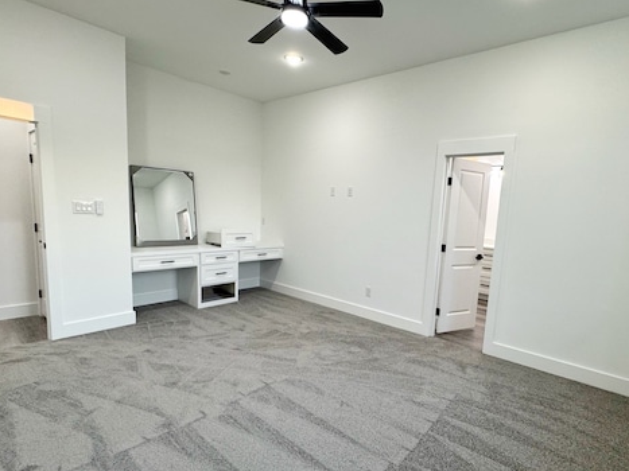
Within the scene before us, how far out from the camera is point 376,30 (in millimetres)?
3120

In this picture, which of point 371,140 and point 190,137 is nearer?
point 371,140

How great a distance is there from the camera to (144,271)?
439cm

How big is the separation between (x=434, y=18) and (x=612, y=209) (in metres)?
2.09

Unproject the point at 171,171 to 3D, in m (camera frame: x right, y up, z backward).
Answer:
(-1.83, 0.82, -5.00)

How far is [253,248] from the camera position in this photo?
5.23m

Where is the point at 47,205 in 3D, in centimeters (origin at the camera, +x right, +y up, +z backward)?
(-239, 25, -359)

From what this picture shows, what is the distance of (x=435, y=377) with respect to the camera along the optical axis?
282 cm

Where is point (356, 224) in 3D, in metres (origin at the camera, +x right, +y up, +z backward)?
(0.57, 0.13, -4.48)

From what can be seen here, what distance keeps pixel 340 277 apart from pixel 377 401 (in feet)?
7.73

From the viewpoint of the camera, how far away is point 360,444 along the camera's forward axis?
6.57ft

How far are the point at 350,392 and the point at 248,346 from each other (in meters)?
1.27

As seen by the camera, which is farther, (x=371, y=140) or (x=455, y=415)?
(x=371, y=140)

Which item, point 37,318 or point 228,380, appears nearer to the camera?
point 228,380

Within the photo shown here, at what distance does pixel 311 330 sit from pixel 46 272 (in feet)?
8.45

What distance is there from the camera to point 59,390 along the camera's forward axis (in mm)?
2678

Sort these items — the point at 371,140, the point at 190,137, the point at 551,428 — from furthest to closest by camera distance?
the point at 190,137
the point at 371,140
the point at 551,428

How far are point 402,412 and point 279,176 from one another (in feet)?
13.3

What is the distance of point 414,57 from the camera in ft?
11.8

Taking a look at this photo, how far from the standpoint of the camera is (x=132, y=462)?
6.33ft

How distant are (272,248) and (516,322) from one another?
3529 millimetres

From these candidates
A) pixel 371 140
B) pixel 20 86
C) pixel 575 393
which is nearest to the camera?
pixel 575 393

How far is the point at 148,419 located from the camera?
231 centimetres
